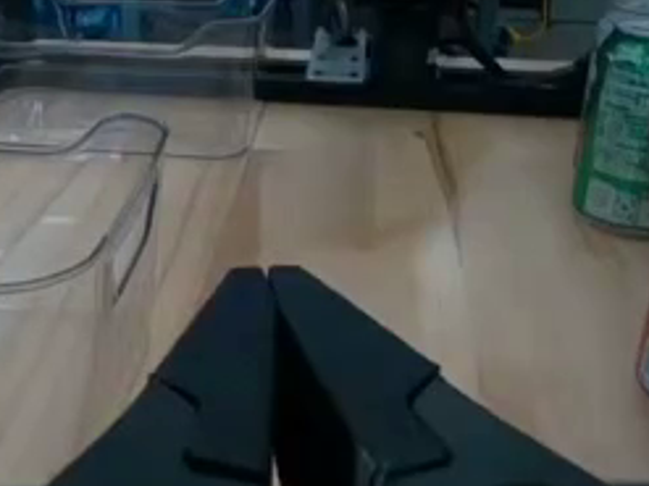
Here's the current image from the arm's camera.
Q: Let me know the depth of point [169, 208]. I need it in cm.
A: About 55.2 cm from the camera.
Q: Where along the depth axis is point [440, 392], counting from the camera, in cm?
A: 7.5 cm or so.
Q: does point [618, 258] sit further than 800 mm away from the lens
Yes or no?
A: No.
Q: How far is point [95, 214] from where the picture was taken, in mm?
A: Its depth is about 537 mm.
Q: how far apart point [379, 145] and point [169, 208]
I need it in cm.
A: My estimate is 19.7 cm.
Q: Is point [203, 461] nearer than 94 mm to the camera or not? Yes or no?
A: Yes.
